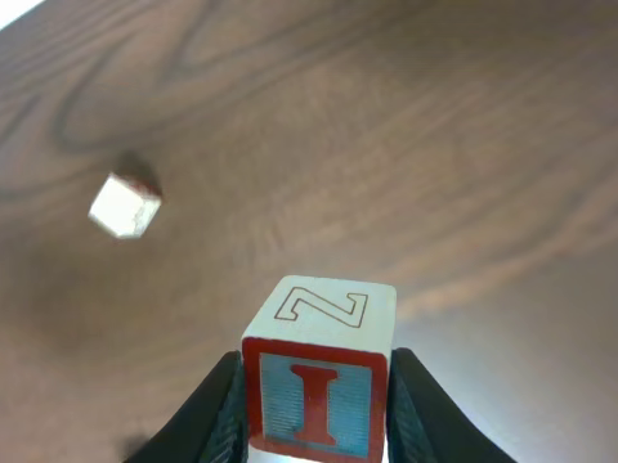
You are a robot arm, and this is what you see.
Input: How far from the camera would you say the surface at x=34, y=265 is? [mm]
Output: roughly 335mm
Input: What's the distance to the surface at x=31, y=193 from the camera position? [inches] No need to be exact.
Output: roughly 13in
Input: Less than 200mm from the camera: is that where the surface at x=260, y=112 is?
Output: nope
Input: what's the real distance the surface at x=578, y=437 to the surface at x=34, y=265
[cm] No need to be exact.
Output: roughly 42cm
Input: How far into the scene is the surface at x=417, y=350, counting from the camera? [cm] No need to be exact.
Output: roughly 28cm
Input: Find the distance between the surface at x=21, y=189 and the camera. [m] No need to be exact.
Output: roughly 0.34m
